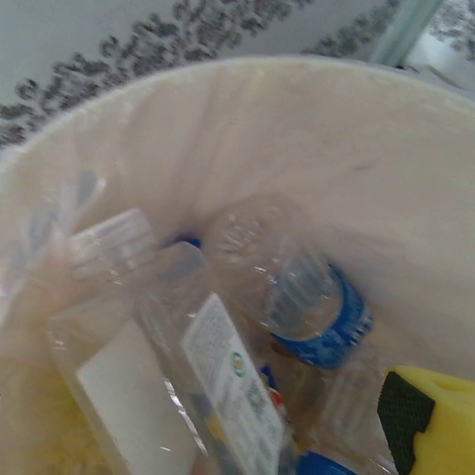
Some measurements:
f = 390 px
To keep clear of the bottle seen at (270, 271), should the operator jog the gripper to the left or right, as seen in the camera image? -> Left.
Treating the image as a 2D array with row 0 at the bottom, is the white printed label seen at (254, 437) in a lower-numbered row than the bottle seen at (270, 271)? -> Yes.
